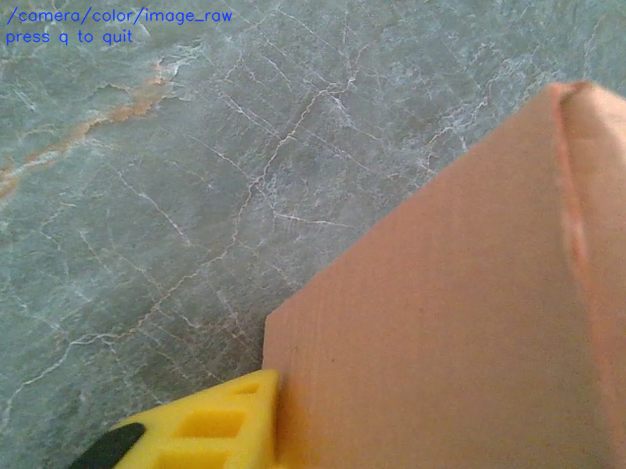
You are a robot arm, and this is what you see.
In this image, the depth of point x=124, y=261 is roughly 109 mm.
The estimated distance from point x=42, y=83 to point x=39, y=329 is 71 mm.
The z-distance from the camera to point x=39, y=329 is 98 mm.
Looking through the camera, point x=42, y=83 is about 111 mm away.
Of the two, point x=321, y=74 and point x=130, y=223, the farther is point x=321, y=74.
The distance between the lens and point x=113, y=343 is 104 mm.
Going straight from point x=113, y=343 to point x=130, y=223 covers 34 mm.
